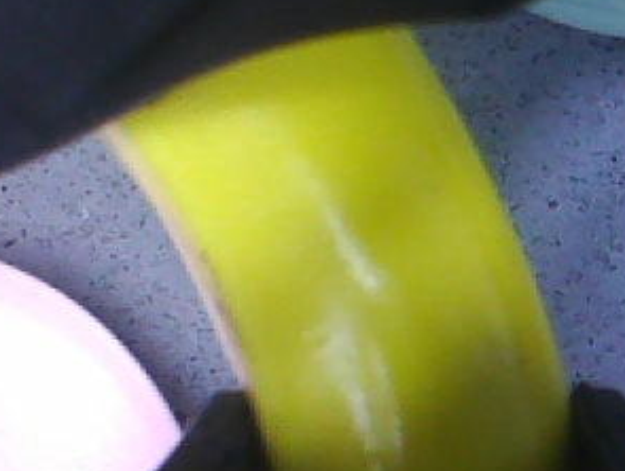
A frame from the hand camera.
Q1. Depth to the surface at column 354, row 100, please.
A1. ~10.1 centimetres.

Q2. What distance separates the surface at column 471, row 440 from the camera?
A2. ~9.9 centimetres.

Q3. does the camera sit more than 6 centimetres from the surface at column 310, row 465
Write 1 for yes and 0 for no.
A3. 1

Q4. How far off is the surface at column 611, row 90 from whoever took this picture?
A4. ~27.5 centimetres.

